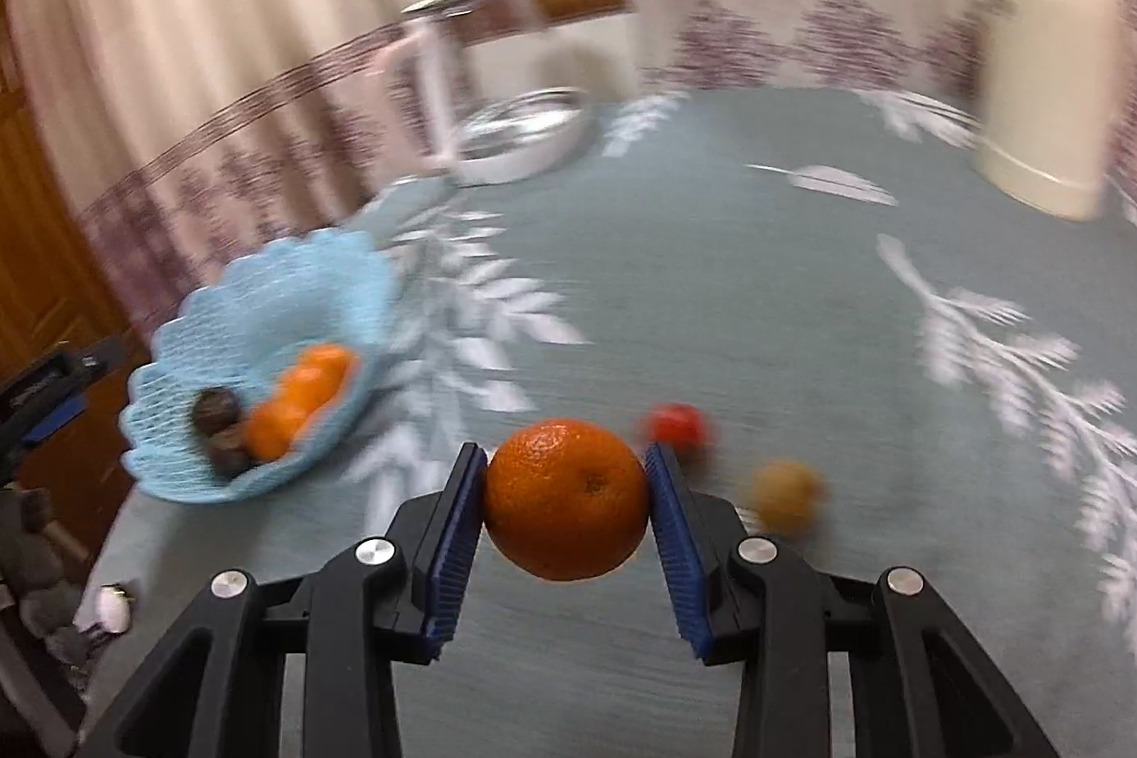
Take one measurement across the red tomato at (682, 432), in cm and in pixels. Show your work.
Real size ≈ 2.8 cm
Edges: (649, 412), (709, 449)
Apparent size = sqrt((709 - 649)^2 + (449 - 412)^2) = 70 px
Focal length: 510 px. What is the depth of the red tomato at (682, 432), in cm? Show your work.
Distance = focal length * real size / apparent size = 510 * 2.8 / 70 = 20.4 cm
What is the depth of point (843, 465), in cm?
17.3
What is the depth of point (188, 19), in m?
0.548
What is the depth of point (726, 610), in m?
0.065
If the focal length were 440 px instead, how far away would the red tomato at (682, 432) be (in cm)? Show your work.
Distance = focal length * real size / apparent size = 440 * 2.8 / 70 = 17.6 cm
